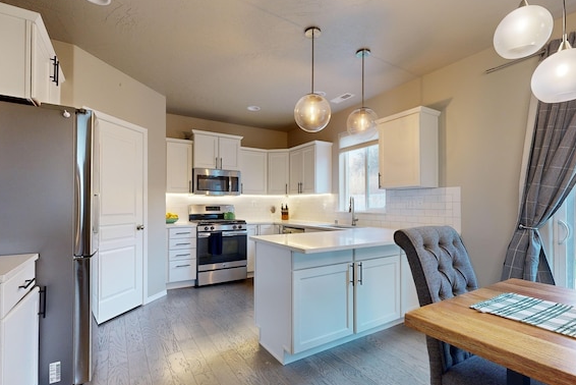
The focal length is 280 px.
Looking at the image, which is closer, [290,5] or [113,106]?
[290,5]

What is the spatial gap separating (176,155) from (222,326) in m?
2.75

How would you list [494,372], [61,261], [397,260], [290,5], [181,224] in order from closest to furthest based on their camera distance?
[494,372], [61,261], [290,5], [397,260], [181,224]

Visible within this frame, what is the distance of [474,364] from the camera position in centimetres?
119

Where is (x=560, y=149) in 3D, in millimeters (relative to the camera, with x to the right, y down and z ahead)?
(2062, -324, 2112)

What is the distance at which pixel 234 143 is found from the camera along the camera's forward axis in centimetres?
488

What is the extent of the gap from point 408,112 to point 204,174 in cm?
310

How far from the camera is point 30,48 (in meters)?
1.77

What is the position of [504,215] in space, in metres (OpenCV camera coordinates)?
(1.98, 0.21, 2.54)

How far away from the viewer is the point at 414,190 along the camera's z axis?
11.0 feet

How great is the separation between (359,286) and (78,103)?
305cm

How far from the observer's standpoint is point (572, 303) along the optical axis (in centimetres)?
114

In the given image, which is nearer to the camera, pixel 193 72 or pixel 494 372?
pixel 494 372

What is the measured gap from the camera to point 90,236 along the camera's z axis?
1857 millimetres

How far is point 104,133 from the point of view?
2.96m

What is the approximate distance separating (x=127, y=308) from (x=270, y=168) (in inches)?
124

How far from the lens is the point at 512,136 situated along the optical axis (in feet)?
8.22

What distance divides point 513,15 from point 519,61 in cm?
173

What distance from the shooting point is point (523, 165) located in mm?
2383

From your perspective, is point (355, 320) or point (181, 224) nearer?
point (355, 320)

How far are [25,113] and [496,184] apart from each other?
143 inches

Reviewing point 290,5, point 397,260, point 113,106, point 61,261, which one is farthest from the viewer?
point 113,106

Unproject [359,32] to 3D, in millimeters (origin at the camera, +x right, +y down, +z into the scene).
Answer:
(610, -1352, 2435)
